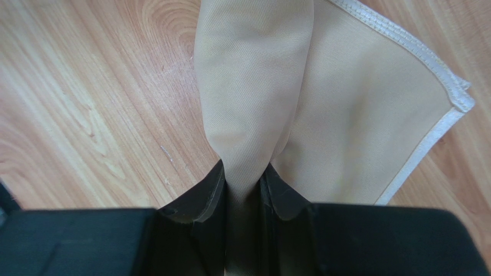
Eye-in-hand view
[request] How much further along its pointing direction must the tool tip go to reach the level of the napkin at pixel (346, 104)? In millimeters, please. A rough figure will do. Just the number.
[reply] 25
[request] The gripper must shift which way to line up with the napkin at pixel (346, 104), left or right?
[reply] right
